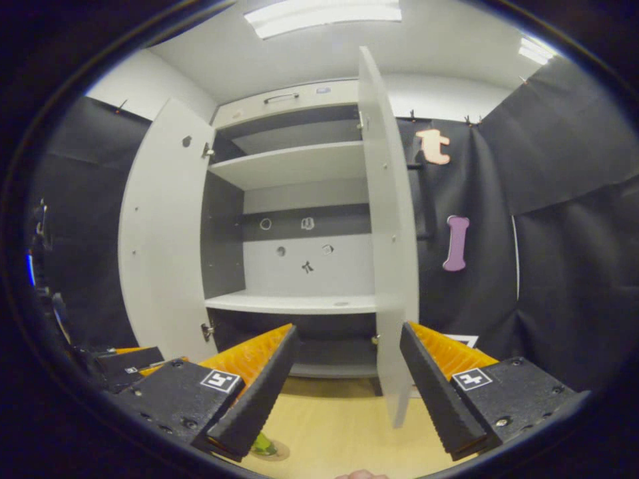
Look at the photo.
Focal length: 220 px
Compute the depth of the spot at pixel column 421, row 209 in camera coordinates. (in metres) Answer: Approximately 0.858 metres
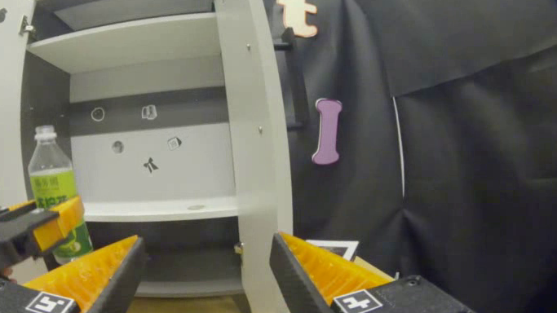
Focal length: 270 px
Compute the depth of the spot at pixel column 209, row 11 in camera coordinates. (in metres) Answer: Approximately 0.658 metres
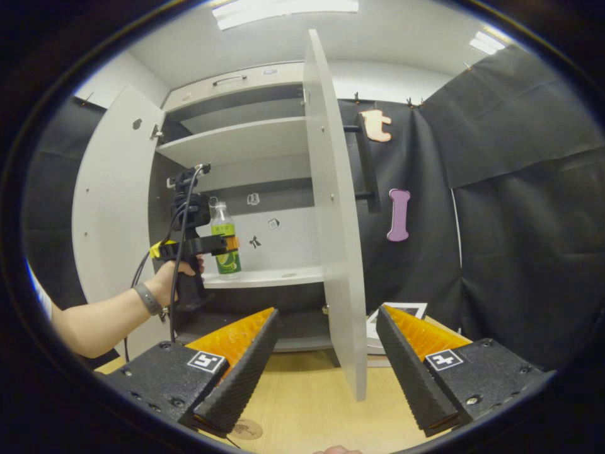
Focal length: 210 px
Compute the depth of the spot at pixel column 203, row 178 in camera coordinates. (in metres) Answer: Approximately 0.717 metres
